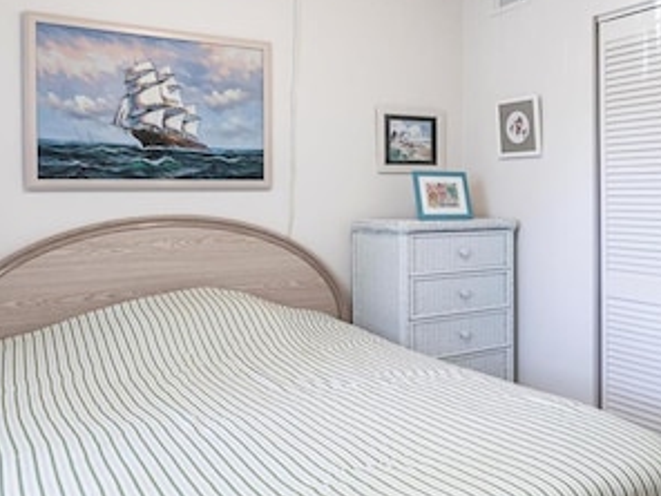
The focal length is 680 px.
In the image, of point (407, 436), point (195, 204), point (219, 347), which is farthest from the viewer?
point (195, 204)

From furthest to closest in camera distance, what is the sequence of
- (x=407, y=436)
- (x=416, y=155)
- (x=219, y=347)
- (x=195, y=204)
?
(x=416, y=155)
(x=195, y=204)
(x=219, y=347)
(x=407, y=436)

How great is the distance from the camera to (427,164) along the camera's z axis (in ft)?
11.5

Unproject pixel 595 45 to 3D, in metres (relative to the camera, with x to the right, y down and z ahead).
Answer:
(1.17, -0.89, 2.81)

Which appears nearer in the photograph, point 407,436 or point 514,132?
point 407,436

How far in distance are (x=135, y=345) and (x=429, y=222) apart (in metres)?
1.34

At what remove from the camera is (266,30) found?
3052mm

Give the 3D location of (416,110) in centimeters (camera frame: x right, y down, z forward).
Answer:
(46, -72, 346)

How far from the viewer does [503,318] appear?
127 inches

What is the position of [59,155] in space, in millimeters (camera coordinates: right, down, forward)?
(-1011, -361, 2678)

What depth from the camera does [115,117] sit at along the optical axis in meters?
2.76

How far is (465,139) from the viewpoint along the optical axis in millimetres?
3606

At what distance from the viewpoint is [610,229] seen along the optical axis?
2.83 m

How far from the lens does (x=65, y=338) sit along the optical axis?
2.48 metres

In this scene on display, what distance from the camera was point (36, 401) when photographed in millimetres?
2043

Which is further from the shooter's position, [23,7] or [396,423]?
[23,7]

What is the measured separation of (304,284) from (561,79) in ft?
4.97

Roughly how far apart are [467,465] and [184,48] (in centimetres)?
211

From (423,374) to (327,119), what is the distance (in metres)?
1.51

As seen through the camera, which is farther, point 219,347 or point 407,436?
point 219,347

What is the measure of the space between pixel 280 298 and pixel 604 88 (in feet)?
5.58

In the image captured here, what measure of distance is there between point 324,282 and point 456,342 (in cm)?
66

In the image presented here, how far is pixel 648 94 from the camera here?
2.61 m
